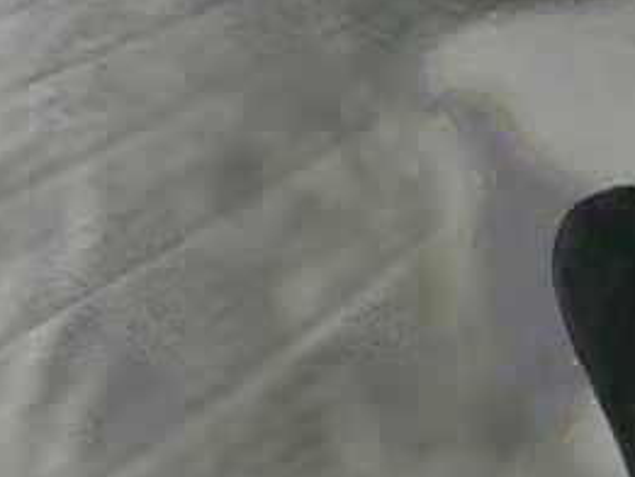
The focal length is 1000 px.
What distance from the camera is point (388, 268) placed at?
61.8cm

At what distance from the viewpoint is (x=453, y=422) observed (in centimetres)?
54.2

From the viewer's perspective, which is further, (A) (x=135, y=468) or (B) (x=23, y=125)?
(B) (x=23, y=125)

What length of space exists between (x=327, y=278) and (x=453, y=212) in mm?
84

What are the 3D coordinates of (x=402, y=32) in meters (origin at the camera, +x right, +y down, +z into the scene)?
(0.069, -0.170, 0.825)

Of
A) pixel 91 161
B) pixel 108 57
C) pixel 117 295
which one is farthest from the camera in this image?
pixel 108 57

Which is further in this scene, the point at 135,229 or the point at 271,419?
the point at 135,229

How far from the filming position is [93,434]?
489mm

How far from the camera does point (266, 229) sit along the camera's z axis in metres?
0.622

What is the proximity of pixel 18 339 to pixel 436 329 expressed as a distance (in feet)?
0.775

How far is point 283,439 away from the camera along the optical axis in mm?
511

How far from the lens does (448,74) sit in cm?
62.1

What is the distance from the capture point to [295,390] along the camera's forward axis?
536 mm

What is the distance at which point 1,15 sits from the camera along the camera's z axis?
0.760m

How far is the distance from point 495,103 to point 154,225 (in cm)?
21.4

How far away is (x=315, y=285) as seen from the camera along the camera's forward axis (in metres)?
0.596

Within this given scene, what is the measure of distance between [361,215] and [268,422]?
0.180m

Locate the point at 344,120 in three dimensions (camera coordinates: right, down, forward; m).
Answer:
(0.018, -0.086, 0.722)

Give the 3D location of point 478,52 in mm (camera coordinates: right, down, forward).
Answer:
(97, -115, 620)

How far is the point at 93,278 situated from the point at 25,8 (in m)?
0.315

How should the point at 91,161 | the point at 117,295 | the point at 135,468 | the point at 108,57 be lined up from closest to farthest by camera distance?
the point at 135,468
the point at 117,295
the point at 91,161
the point at 108,57

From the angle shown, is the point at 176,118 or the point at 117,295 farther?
the point at 176,118

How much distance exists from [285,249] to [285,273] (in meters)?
0.022
